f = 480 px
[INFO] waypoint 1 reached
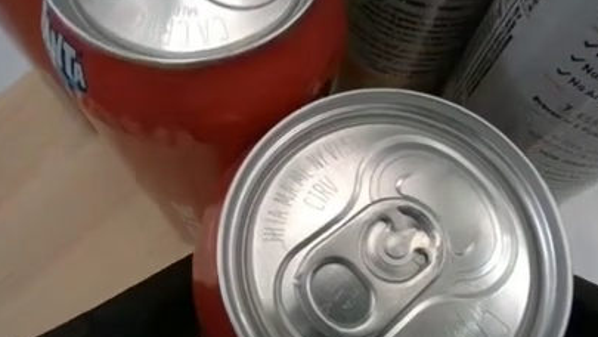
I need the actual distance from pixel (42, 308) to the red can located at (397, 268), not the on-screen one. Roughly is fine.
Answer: 154 millimetres
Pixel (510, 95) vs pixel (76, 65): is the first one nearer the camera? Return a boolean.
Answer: False
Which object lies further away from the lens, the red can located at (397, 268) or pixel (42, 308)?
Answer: Pixel (42, 308)
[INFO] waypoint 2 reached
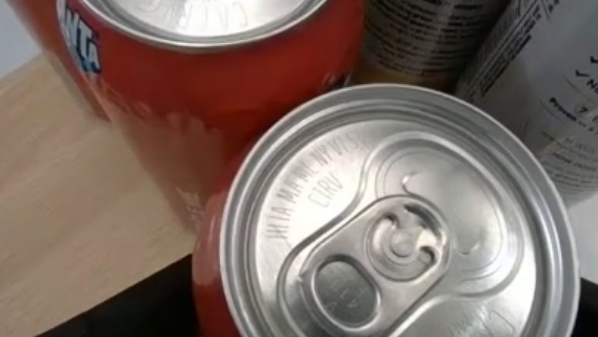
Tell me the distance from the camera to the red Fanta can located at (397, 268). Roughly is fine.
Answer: 70 millimetres
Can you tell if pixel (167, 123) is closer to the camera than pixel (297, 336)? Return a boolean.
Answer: False
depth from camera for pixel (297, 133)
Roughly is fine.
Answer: 76 millimetres
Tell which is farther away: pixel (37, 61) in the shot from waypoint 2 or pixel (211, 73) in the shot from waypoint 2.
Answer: Pixel (37, 61) in the shot from waypoint 2
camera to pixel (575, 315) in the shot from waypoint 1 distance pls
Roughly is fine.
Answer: 76 millimetres
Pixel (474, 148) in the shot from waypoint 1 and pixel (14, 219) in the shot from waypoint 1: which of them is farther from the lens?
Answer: Pixel (14, 219) in the shot from waypoint 1
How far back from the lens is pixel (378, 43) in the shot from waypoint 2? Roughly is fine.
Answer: 162 millimetres
